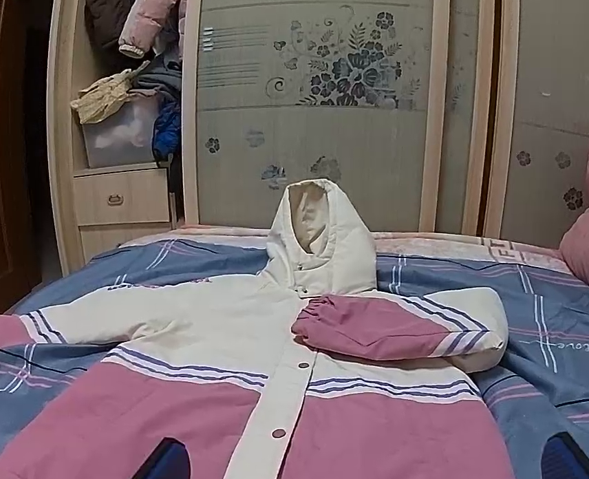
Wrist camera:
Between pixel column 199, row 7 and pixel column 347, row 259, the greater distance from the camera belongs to pixel column 199, row 7.
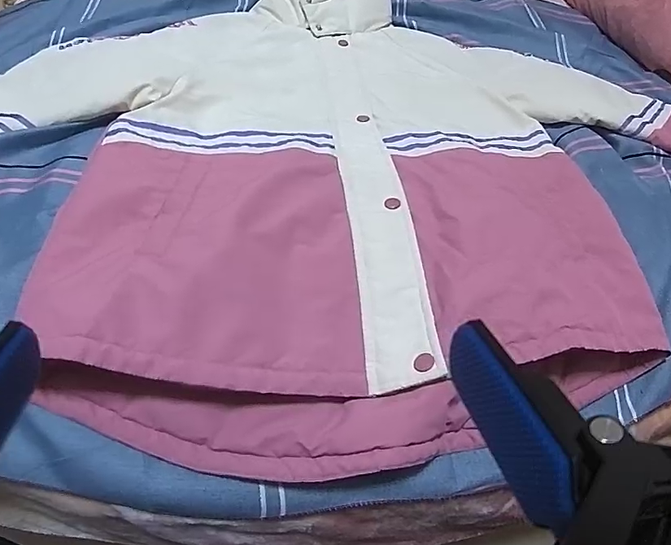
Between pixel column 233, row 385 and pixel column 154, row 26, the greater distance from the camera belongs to pixel column 154, row 26.
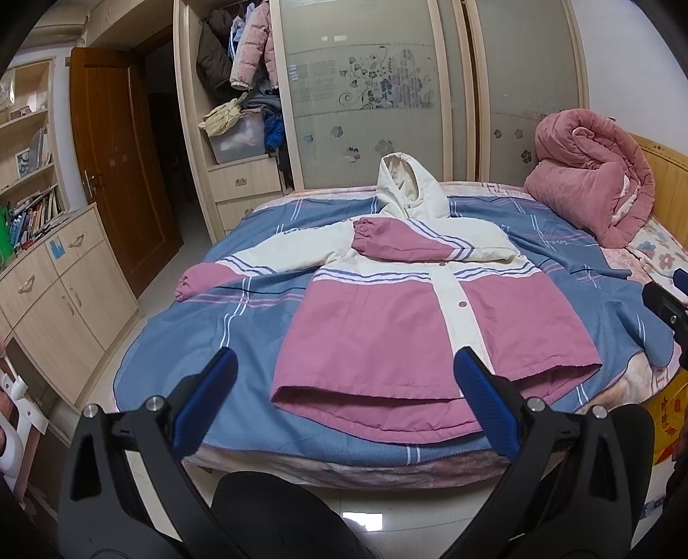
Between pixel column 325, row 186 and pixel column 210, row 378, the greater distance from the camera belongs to pixel column 325, row 186.
